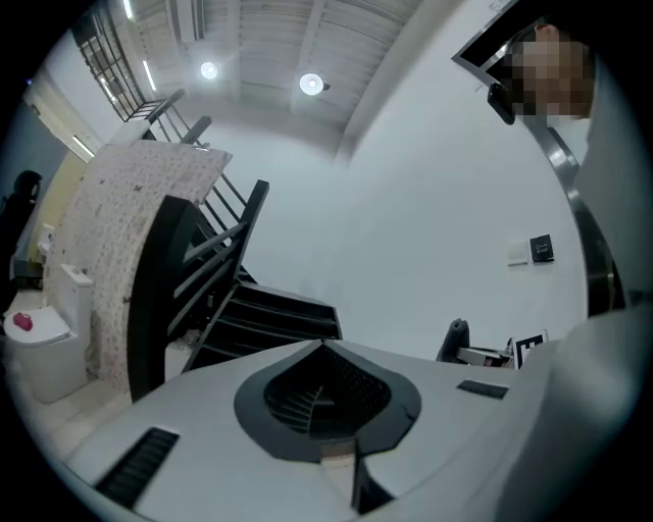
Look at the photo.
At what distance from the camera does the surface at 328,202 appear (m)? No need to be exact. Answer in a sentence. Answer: That's 3.3 m.
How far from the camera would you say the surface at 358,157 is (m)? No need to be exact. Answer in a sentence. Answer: That's 2.8 m.
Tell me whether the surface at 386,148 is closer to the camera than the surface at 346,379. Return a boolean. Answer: False
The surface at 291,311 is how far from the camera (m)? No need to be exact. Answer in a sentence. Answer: The depth is 1.7 m.
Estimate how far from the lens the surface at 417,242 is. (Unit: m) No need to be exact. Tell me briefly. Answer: Somewhere near 0.9 m.
